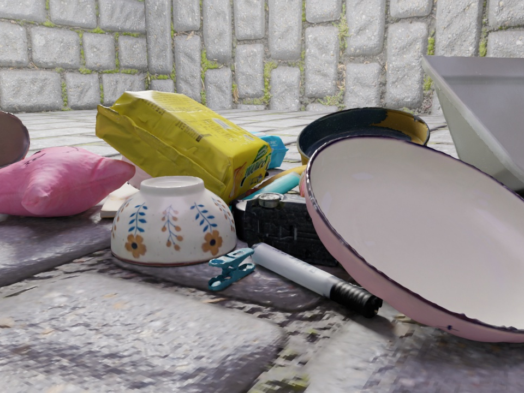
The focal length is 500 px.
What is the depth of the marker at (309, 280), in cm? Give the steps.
Edges: (252, 248), (378, 309)
Actual size across the line of sight ≈ 10.3 cm
Size in the image = √((378 - 252)² + (309 - 248)²) = 140 px
Distance from the camera = focal length · actual size / size in the image = 500 · 10.3 / 140 = 36.8 cm
